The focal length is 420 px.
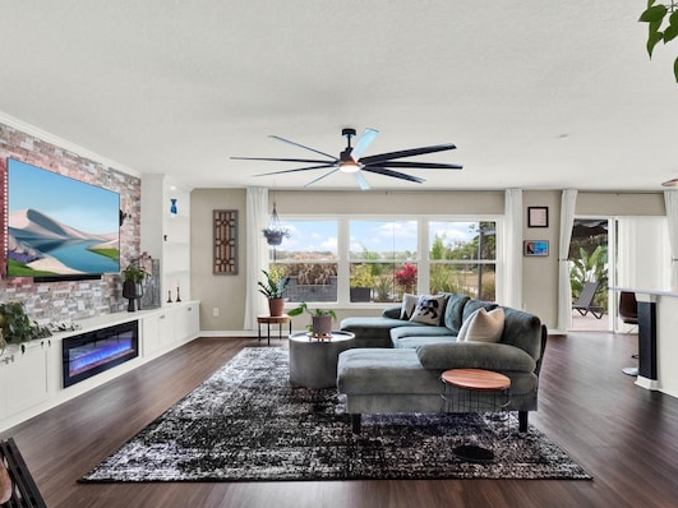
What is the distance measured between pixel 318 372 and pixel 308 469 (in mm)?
1550

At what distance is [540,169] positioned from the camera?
18.0ft

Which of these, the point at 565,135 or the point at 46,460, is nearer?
the point at 46,460

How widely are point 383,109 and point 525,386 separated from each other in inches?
94.7

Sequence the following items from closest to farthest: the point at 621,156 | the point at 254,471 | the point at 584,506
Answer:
the point at 584,506
the point at 254,471
the point at 621,156

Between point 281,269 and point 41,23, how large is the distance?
4.99 m

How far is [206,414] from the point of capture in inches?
133

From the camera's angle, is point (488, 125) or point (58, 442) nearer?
point (58, 442)

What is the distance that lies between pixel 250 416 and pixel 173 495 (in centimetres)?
107

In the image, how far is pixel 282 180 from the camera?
6314 mm

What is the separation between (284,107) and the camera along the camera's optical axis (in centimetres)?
342

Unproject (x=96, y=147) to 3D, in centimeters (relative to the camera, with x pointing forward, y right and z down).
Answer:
(461, -260, -114)

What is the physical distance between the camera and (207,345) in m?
6.17

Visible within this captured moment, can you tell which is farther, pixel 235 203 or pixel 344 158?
pixel 235 203

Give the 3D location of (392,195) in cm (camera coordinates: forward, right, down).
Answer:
(698, 91, -97)

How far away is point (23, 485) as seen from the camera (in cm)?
138

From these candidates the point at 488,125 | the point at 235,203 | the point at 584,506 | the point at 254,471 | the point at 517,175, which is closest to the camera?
the point at 584,506

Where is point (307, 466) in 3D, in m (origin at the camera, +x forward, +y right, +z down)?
(2.51, -0.19, 1.30)

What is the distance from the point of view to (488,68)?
8.90 feet

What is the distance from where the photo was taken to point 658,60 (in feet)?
8.40

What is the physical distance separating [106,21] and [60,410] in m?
3.03

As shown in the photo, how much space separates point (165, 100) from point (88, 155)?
210cm

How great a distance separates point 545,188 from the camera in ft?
22.5
